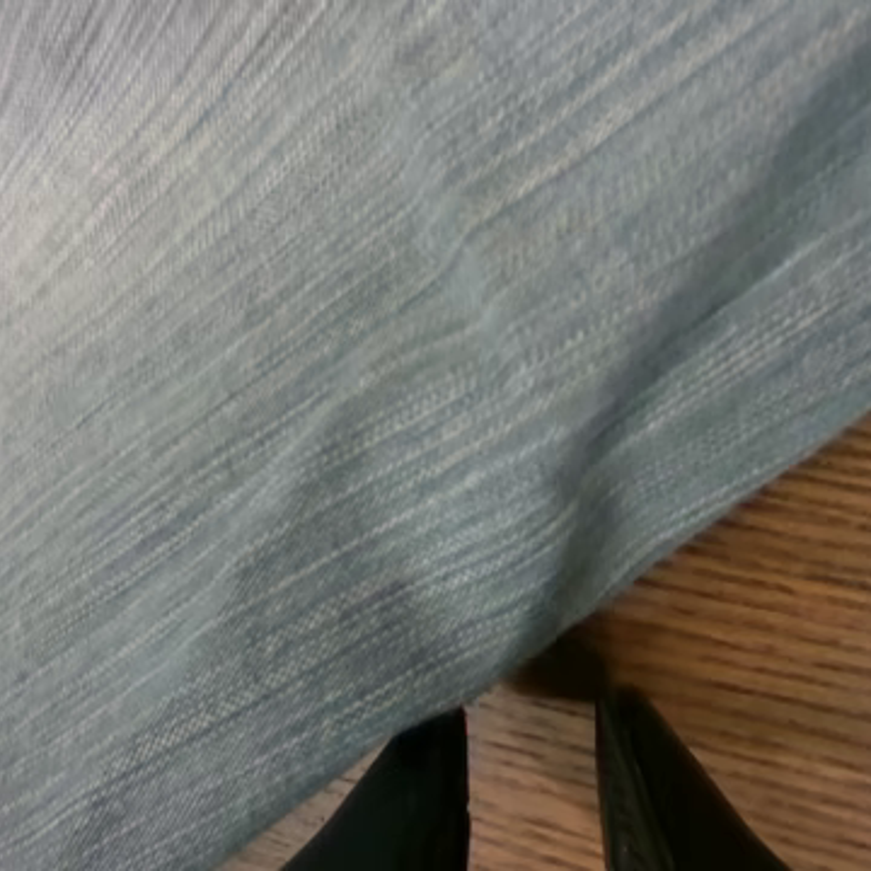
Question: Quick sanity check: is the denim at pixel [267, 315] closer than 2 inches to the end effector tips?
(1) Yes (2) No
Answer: 2

